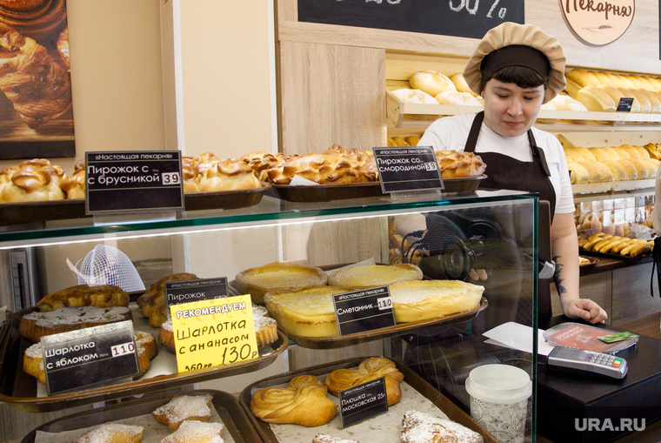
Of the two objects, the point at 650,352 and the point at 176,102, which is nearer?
the point at 650,352

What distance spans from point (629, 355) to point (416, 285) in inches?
27.3

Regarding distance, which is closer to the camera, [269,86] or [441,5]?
[269,86]

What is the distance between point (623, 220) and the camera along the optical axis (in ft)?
12.5

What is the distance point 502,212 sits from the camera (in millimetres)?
1109

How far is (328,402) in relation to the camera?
1085 millimetres

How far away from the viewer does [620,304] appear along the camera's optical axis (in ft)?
11.1

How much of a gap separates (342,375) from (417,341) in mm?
218

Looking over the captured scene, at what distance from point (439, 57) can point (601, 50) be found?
1.42 meters

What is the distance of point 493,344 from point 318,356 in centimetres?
45

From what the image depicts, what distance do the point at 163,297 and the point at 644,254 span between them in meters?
3.53

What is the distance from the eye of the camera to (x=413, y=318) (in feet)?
3.42

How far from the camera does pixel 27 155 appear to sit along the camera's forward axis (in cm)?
230

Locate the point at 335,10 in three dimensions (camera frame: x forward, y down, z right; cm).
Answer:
(245, -109, 2)

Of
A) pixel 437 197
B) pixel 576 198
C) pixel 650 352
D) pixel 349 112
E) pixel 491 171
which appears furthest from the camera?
pixel 576 198

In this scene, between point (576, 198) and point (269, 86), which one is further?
point (576, 198)

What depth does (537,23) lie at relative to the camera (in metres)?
3.15

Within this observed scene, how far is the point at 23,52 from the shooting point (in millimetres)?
2238

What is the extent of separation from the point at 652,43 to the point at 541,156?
271 cm

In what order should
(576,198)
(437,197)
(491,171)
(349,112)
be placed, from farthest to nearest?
(576,198) > (349,112) > (491,171) > (437,197)

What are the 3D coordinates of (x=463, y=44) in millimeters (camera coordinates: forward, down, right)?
(2863, -1067, 802)

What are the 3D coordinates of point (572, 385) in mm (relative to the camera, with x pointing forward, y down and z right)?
(1175, 408, 601)

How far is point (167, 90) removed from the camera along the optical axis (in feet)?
8.02
